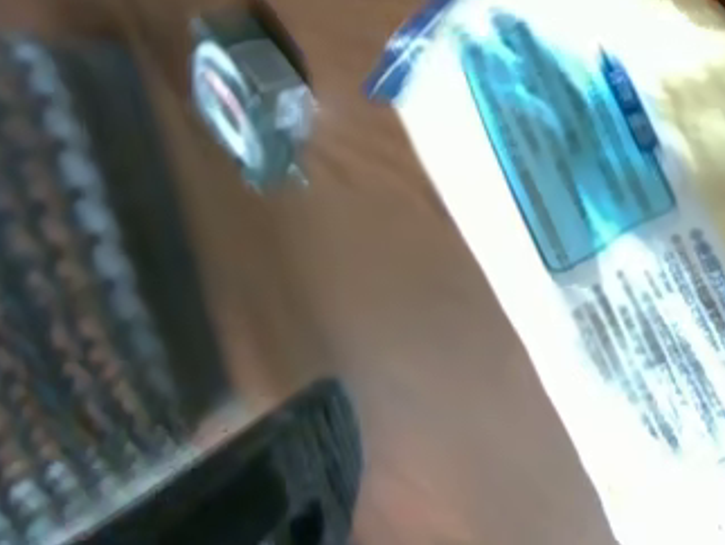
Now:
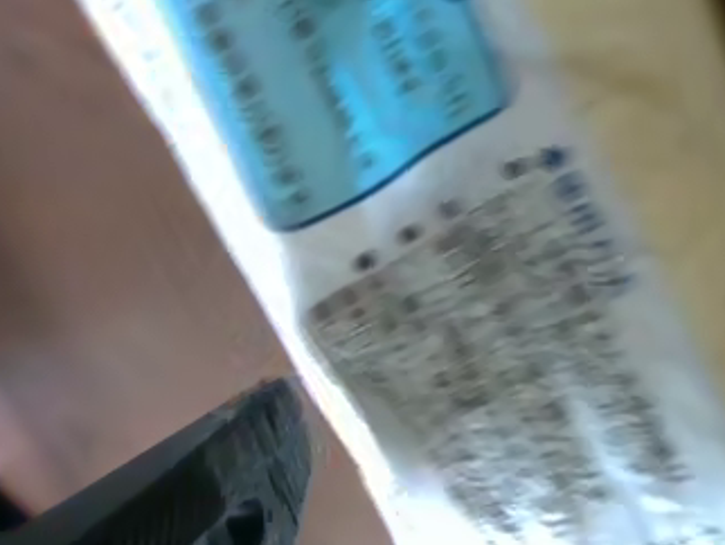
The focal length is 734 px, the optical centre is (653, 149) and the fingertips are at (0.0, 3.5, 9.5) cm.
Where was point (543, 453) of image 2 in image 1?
[692, 391]
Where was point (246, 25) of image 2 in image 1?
[535, 166]
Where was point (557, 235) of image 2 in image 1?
[696, 272]
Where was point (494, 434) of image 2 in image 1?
[665, 381]
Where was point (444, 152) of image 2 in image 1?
[636, 230]
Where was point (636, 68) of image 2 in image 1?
out of view
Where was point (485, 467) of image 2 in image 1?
[661, 400]
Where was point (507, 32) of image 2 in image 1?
[670, 169]
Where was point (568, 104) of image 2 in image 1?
[703, 207]
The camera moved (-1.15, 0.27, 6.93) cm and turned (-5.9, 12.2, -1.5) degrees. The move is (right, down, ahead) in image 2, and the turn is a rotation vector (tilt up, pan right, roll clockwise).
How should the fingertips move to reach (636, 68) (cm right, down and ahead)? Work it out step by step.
Same point in image 1: out of view, so can't triangulate
Depth by eye ≈ 8.3 cm
Right of the camera = (x - centre x) × depth / focal length = (636 - 653) × 8.3 / 734 = -0.2 cm
Down from the camera = (y - centre y) × depth / focal length = (68 - 149) × 8.3 / 734 = -0.9 cm
Offset = (right, down, depth) - fingertips = (-0.2, -0.9, 8.3) - (0.0, 3.5, 9.5) = (-0.2, -4.4, -1.2) cm
Between the fingers? no
